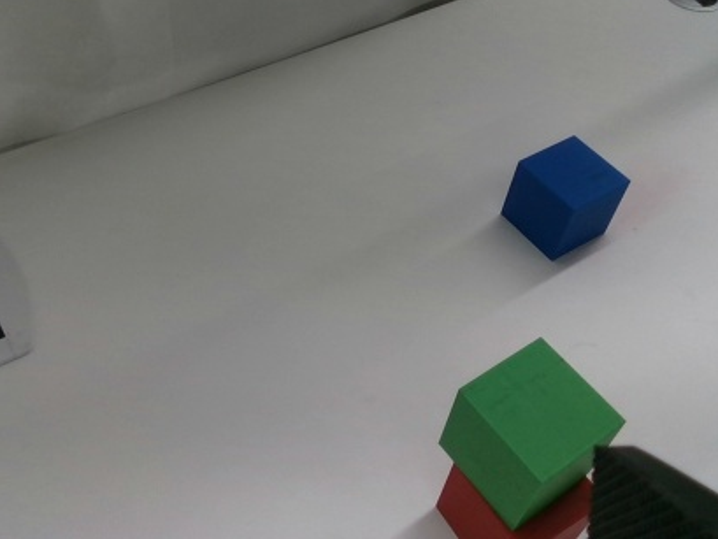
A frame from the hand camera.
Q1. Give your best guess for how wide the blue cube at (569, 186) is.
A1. roughly 0.066 meters

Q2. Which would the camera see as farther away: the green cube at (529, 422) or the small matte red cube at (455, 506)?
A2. the small matte red cube

